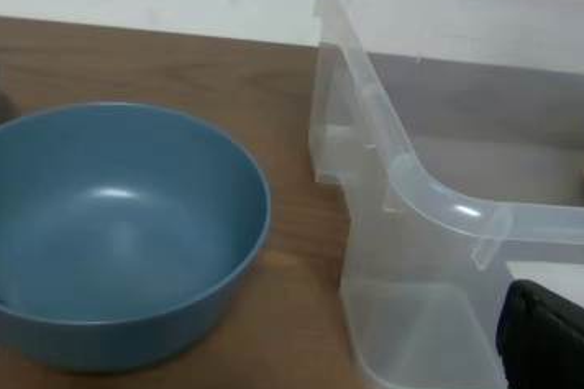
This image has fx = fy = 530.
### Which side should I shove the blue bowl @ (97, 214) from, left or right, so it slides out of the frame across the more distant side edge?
left

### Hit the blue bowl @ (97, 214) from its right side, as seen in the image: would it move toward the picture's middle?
no

